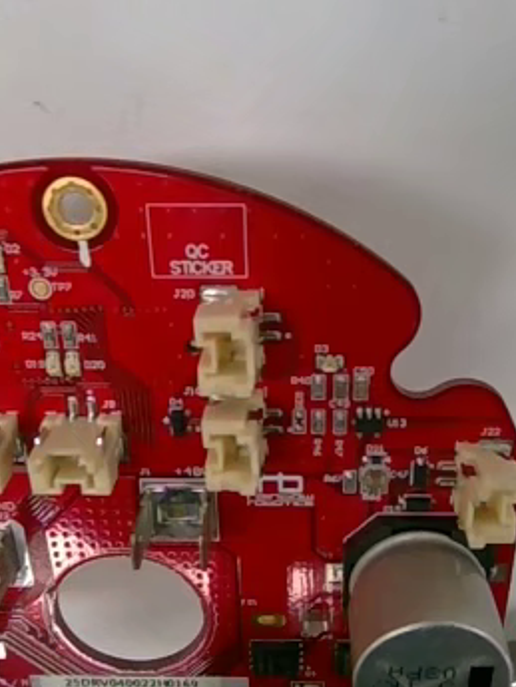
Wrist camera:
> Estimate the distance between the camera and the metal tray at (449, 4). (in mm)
100 mm
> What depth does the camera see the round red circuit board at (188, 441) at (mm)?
96 mm
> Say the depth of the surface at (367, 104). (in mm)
104 mm
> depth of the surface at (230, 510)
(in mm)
100 mm
